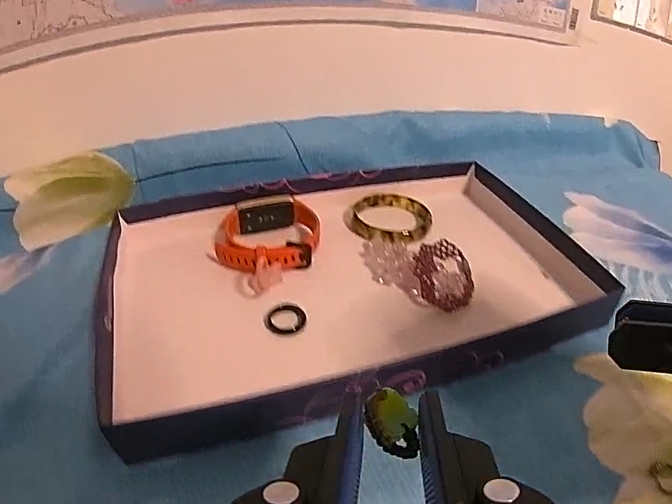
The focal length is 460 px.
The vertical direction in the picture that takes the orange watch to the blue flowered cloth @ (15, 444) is down.
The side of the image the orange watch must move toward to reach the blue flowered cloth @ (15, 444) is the left.
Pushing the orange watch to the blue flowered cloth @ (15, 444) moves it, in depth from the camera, closer
